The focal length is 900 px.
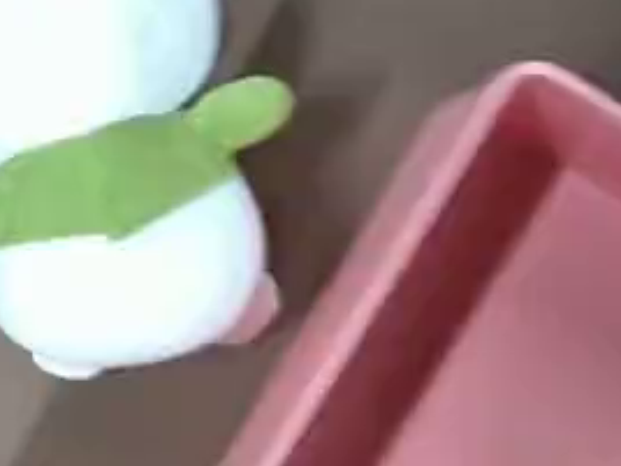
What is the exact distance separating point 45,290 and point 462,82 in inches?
8.14

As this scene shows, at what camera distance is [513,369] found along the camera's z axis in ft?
1.395

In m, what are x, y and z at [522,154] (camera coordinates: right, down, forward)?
(0.091, -0.035, 0.408)

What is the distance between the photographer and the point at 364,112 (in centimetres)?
40.5

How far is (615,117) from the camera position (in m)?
0.316

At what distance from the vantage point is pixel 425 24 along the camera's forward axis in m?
0.404

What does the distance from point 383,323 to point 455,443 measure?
0.070m

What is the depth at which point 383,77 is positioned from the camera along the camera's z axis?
40.4 cm

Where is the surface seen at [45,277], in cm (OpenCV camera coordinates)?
(-9.5, 1.6, 31.2)

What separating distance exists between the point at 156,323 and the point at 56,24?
112mm

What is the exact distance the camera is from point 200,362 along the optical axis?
1.337 feet

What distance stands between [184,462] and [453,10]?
23.7 cm

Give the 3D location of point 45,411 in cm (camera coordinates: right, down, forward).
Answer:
(-12.1, 8.1, 40.1)

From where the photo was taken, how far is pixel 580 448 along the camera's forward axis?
43.4 centimetres

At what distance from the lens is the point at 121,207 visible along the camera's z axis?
11.95 inches

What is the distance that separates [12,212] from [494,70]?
8.74 inches

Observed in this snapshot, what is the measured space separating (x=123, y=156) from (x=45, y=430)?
0.530ft

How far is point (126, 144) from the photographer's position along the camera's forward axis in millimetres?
307
